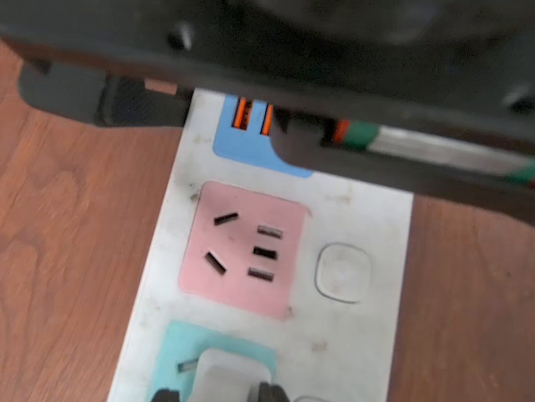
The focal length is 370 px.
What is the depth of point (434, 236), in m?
0.145
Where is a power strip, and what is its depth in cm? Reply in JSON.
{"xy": [330, 341], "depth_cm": 11.1}
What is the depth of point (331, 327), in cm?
11.1
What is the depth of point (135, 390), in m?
0.111
